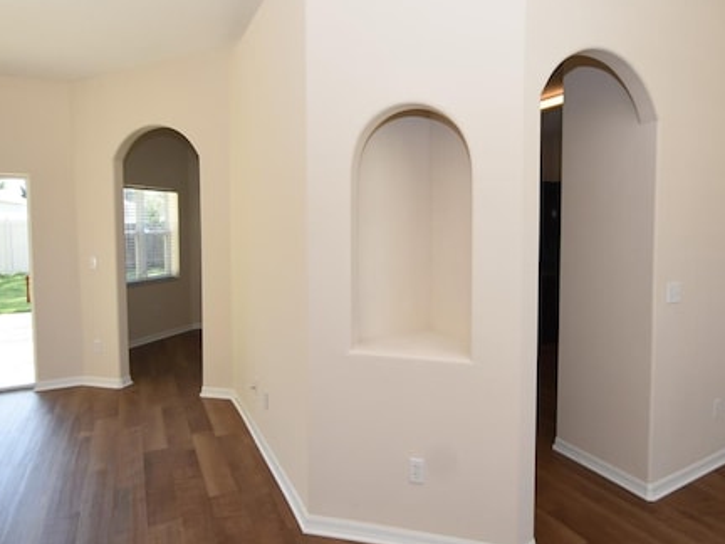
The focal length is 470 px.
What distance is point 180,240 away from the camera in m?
7.07

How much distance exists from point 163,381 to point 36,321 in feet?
4.03

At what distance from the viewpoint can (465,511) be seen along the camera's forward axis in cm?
219

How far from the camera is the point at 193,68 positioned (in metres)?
4.27

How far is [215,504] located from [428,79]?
2532 mm

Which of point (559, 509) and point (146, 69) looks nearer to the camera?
point (559, 509)

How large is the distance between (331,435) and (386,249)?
990mm

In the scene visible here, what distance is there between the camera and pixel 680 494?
2.49m

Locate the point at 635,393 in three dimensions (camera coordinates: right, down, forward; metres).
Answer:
(1.57, 0.70, 2.53)

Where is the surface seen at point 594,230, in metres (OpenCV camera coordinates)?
(1.45, -0.25, 2.74)

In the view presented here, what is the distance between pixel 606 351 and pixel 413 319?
1208mm

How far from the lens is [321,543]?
2.39m

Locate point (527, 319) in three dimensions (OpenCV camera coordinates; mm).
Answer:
(738, 212, 2009)

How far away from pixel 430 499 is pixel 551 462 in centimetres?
116

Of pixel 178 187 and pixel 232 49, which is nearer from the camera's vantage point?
pixel 232 49

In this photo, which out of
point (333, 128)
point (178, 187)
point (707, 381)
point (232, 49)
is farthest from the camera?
point (178, 187)

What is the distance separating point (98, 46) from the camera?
3.93 metres

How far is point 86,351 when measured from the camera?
198 inches

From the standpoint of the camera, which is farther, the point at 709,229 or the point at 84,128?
the point at 84,128

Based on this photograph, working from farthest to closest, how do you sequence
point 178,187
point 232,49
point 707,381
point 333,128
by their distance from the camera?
point 178,187
point 232,49
point 707,381
point 333,128

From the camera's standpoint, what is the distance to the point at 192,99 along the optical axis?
14.1 ft

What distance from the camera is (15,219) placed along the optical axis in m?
4.83

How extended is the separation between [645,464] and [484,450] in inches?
44.2
